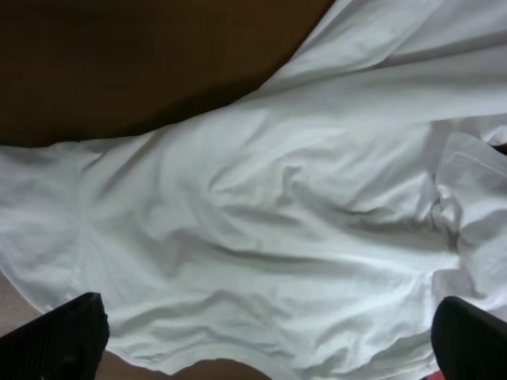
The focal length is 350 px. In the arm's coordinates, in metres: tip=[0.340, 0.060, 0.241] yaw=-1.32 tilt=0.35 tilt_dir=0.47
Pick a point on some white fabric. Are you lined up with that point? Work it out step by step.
White fabric: pixel (274, 228)
Spot straight below the gripper: (291, 198)
Gap right in the picture ≈ -0.016 m
Gap up in the picture ≈ -0.030 m
Picture right, in the arm's axes = (cos(yaw), sin(yaw)) = (cos(-1.32), sin(-1.32)) = (0.248, -0.969)
Picture up, in the arm's axes = (-sin(yaw), cos(yaw)) = (0.969, 0.248)
Move = gap right × picture right + gap up × picture up = -0.016 × (0.248, -0.969) + (-0.030) × (0.969, 0.248) = (-0.033, 0.008) m
Target = tip + move = (0.340, 0.060) + (-0.033, 0.008) = (0.307, 0.068) m
Length of the move = √((-0.033)² + 0.008²) = 0.034 m
Lined up (within 0.02 m)? 0.034 ≥ 0.02, so no
